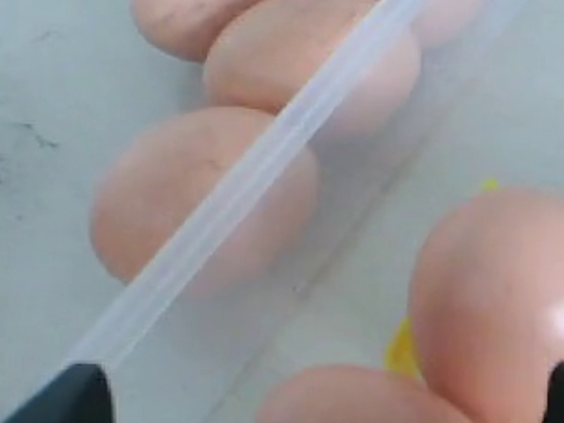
Which is at a greater distance from the camera, pixel (466,100) or pixel (328,41)?
Pixel (466,100), I'd say.
Which is at a greater distance from the camera, pixel (217,135) or pixel (563,285)?
Pixel (217,135), I'd say.
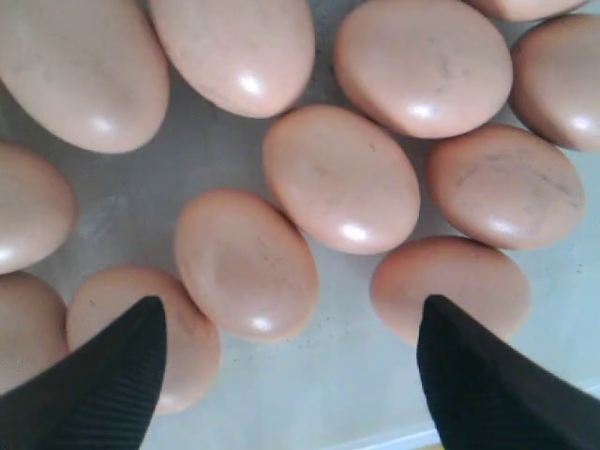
Which is at a greater distance from the camera, pixel (184,359) or pixel (379,362)?
Pixel (379,362), I'd say.
Which is at a greater distance from the camera, pixel (165,96) or pixel (547,394)?
Pixel (165,96), I'd say.
